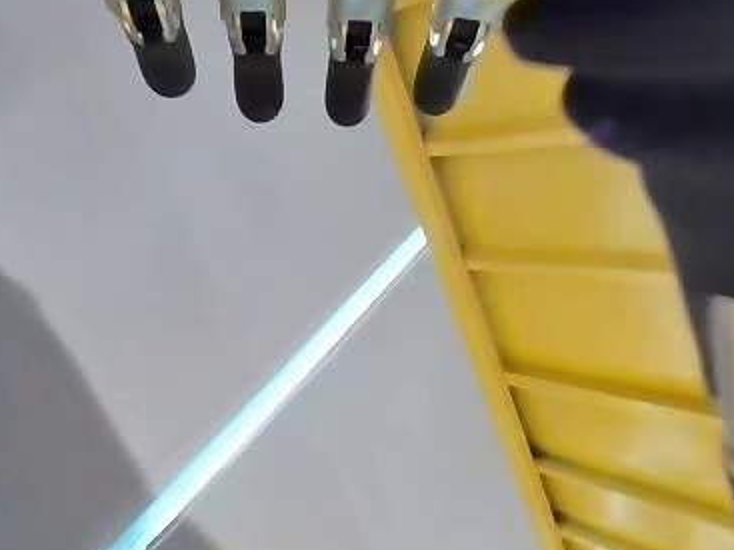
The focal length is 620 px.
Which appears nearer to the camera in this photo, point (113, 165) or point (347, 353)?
point (113, 165)

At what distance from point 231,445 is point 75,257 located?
321mm

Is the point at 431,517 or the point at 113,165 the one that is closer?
the point at 113,165

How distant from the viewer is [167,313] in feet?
2.32

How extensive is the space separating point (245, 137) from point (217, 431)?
1.214 feet

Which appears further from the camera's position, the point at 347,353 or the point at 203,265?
the point at 347,353

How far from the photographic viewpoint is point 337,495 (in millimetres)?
921

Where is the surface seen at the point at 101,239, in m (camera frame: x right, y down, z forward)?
(-0.285, -0.039, 0.642)

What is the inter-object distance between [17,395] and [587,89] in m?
0.65

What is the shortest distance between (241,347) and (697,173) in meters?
0.74

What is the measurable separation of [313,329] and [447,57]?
0.69m

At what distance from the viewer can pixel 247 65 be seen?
183 millimetres

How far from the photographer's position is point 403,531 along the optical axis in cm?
102.8

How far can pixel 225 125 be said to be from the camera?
72.1cm

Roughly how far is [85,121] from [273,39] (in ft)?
1.73

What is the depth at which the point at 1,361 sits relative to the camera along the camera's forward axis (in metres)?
0.58

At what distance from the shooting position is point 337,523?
92.8cm

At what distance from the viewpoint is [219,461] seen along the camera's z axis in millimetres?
782

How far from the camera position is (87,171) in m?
0.62

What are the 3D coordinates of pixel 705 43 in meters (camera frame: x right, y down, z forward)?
(0.036, -0.025, 0.073)

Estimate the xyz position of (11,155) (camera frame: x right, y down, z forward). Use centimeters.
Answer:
(-34.3, -11.6, 57.0)
